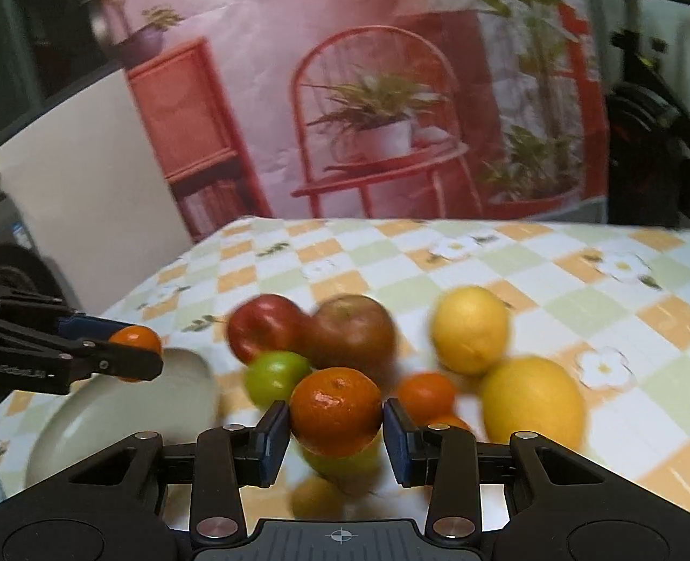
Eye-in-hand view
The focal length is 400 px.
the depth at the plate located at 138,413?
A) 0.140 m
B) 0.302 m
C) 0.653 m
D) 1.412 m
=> B)
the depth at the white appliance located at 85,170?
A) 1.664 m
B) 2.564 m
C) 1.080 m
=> C)
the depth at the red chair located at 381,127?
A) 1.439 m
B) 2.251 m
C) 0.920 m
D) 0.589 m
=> C)
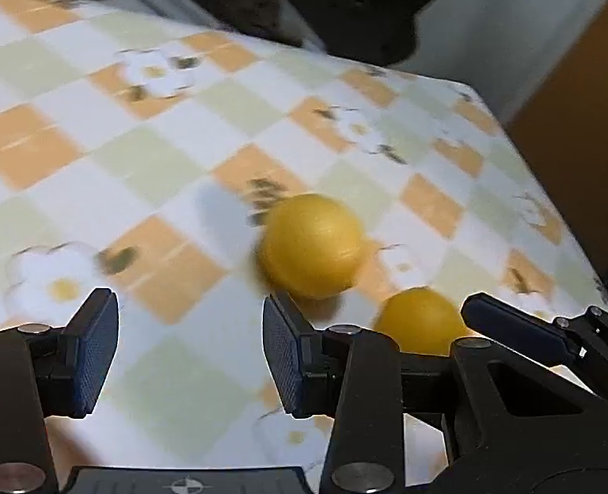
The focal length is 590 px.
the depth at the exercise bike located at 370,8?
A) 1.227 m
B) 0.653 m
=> A)
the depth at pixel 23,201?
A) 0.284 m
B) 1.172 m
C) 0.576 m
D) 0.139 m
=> A)
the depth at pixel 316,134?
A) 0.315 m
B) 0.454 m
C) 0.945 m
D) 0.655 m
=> B)
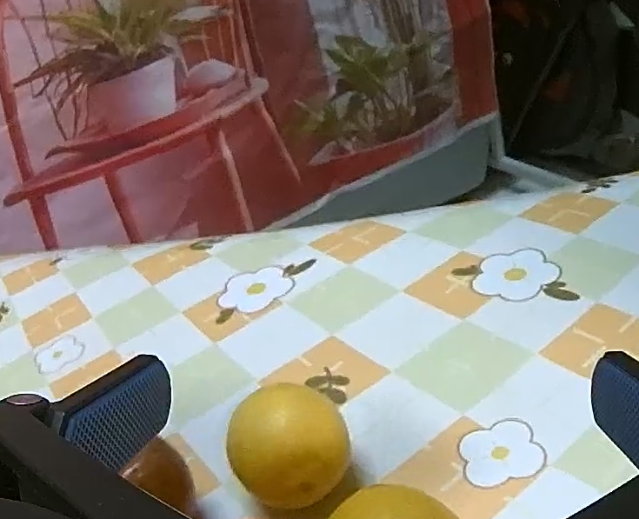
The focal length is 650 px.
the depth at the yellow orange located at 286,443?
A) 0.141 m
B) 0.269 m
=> B)
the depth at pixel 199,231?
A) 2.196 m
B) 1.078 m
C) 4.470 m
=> B)
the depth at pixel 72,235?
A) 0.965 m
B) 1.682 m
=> A)
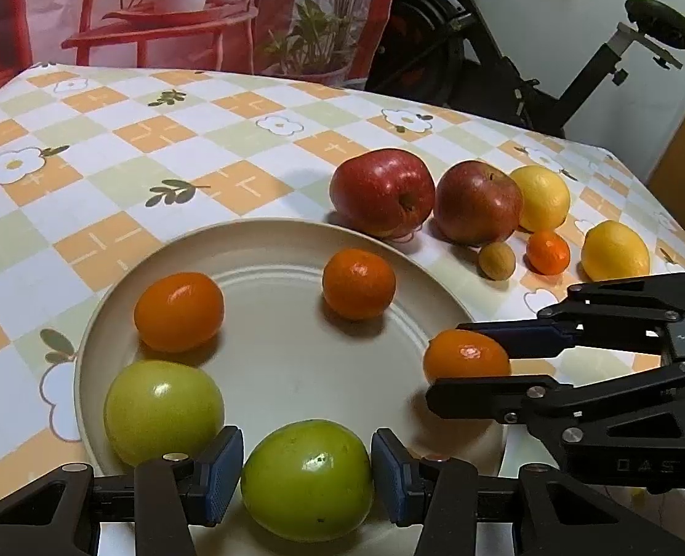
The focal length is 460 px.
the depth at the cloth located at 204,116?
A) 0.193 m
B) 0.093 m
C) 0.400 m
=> C)
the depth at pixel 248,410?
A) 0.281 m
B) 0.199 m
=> B)
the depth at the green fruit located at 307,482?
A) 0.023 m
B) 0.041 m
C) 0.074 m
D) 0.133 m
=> D)
